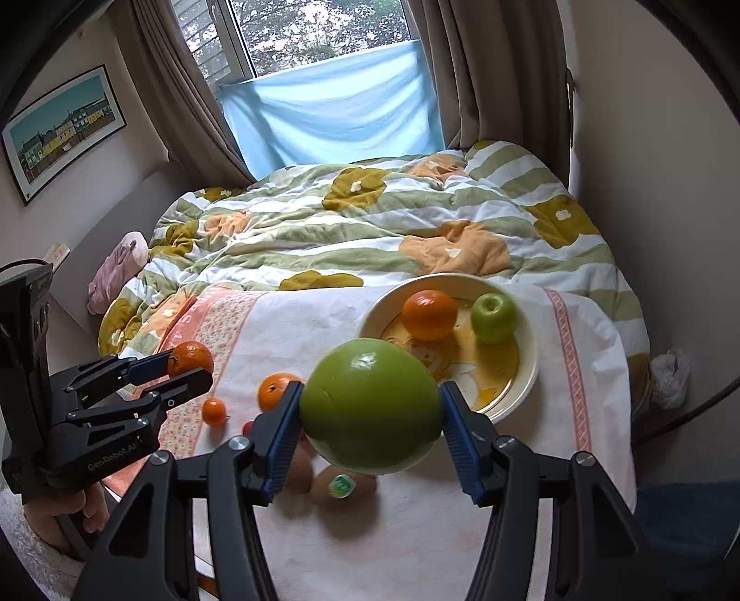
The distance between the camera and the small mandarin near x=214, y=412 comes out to 12 in.
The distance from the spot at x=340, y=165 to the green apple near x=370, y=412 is 45 in.
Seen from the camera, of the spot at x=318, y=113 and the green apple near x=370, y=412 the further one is the spot at x=318, y=113.
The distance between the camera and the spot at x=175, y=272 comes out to 37 in.
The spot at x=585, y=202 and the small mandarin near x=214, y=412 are 56 in apart.
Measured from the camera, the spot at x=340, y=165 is 40 in away.
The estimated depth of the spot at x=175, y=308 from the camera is 33 in.
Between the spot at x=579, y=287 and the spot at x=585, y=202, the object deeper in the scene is the spot at x=585, y=202.
